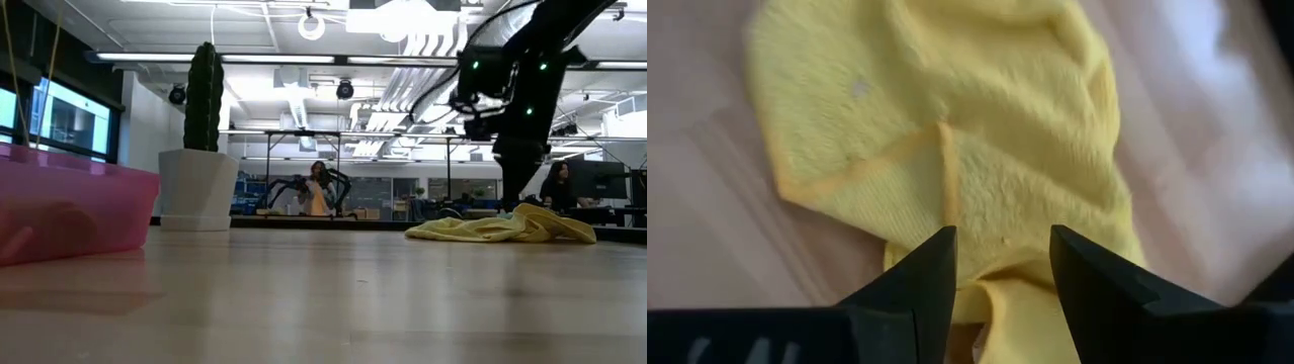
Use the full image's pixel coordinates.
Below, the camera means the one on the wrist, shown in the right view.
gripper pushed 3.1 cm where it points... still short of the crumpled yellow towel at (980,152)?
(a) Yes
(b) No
(a) Yes
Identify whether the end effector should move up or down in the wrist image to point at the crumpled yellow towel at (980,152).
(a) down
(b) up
(b) up
